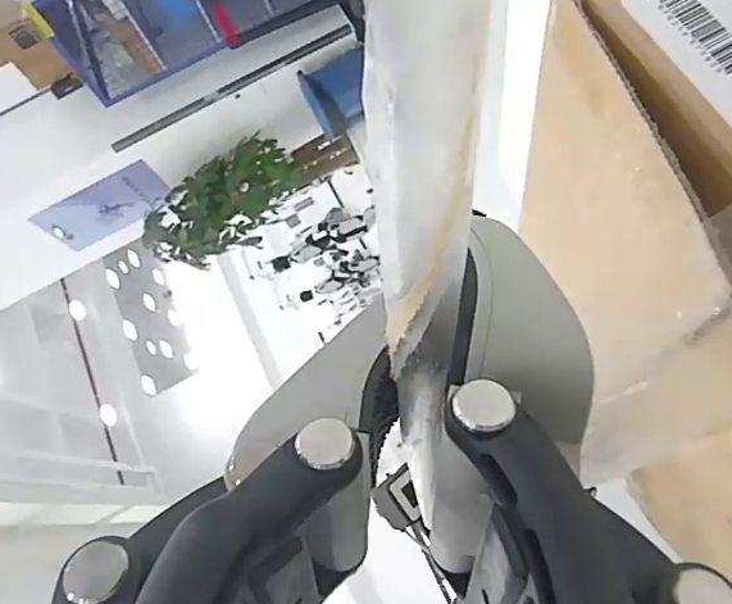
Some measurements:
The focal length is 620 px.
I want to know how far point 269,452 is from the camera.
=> It's roughly 3.8 in from the lens.
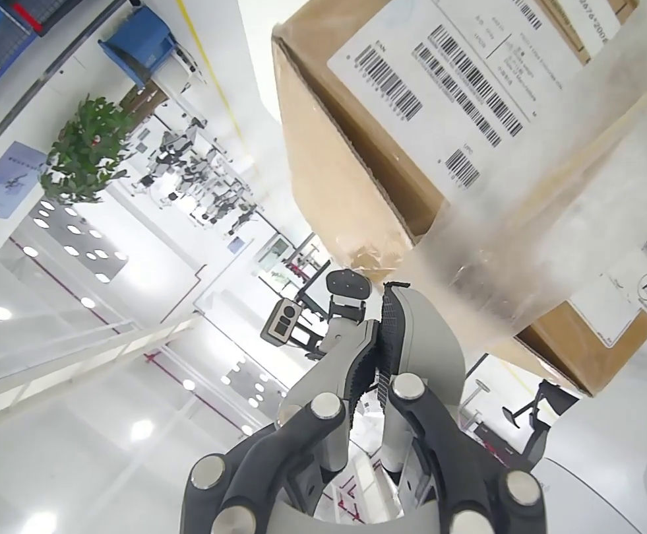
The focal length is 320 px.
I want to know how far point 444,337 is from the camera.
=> It's roughly 3.8 in from the lens.
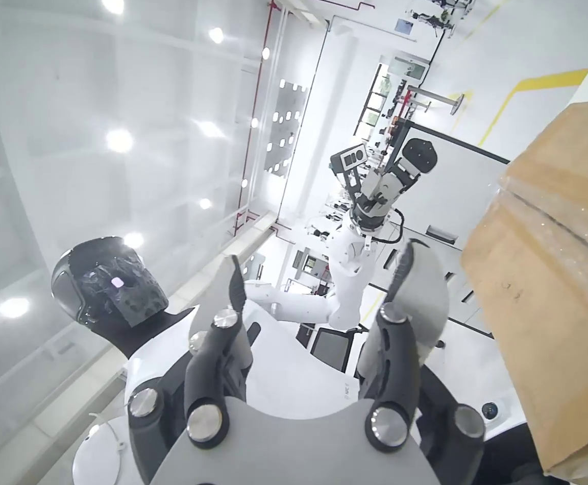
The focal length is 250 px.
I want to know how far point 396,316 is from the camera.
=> It's roughly 3.3 in from the lens.
